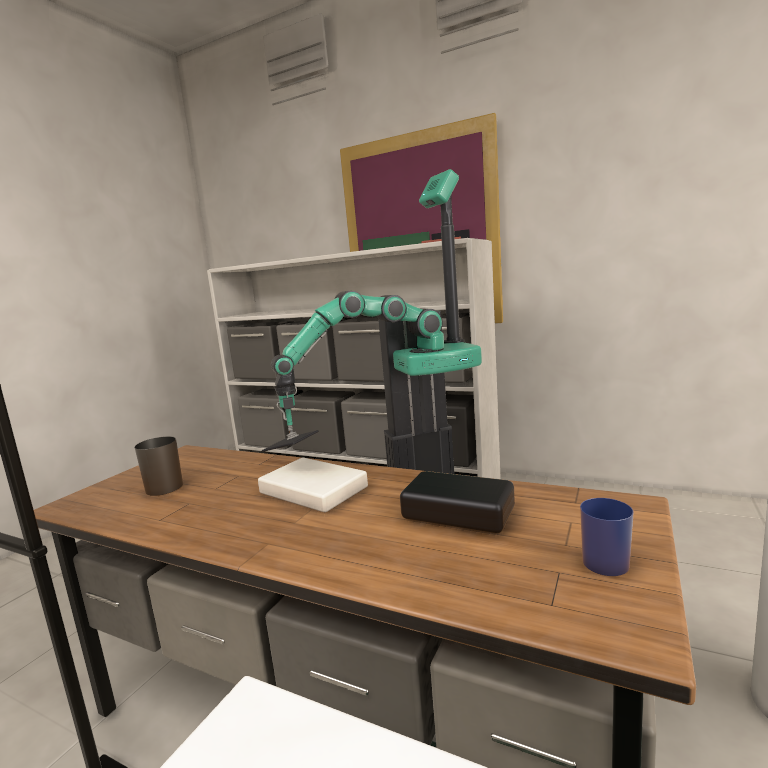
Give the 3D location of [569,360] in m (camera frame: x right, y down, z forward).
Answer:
(1.287, -0.163, 3.348)

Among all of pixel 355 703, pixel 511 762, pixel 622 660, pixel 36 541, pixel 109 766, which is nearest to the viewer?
pixel 622 660

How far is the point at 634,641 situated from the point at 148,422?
4.00 meters

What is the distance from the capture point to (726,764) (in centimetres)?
149.0

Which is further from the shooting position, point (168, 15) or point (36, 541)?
point (168, 15)

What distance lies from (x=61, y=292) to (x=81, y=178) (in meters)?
0.86

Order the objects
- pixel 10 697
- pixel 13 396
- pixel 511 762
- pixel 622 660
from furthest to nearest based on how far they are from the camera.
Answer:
pixel 13 396 → pixel 10 697 → pixel 511 762 → pixel 622 660

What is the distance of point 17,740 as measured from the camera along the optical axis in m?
1.79

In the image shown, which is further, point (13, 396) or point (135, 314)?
point (135, 314)

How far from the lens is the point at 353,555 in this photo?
1253 mm

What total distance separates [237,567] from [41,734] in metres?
1.36

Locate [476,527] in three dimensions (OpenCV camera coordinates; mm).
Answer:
(250, 387, 1302)

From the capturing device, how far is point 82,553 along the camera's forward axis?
1744 mm

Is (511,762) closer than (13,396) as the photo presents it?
Yes

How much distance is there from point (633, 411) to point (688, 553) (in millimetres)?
997

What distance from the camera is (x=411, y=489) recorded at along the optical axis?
1.40 meters

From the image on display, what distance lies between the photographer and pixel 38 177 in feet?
10.71

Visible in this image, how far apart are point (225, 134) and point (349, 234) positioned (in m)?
1.54

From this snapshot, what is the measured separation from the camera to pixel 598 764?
3.195ft

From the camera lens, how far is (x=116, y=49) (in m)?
3.74

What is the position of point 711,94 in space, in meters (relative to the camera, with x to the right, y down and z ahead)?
(1.824, -1.613, 2.687)

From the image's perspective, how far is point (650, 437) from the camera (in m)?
3.23

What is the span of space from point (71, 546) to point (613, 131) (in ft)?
11.47
